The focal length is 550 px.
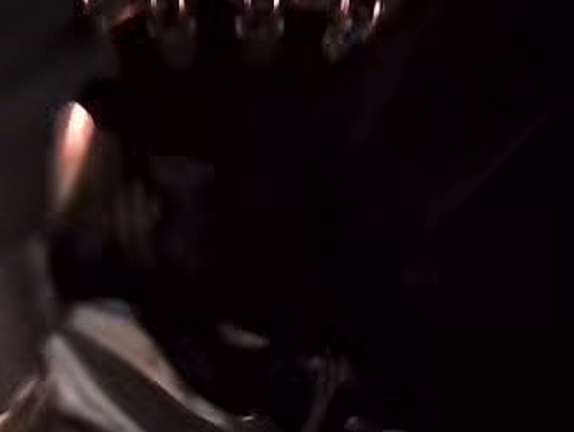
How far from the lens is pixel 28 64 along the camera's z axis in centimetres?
6.5

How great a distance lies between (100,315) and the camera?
0.467 ft

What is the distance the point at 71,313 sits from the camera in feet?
0.45

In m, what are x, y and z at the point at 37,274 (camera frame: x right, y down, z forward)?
(-0.046, 0.011, 0.097)

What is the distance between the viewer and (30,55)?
6.4 centimetres

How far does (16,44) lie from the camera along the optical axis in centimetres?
6.2

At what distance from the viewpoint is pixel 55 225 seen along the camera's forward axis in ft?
0.51

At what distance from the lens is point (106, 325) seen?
0.14m

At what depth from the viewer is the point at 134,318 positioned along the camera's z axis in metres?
0.15

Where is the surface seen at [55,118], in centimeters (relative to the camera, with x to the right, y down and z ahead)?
(-3.3, -1.4, 7.4)

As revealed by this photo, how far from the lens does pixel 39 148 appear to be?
0.251 ft
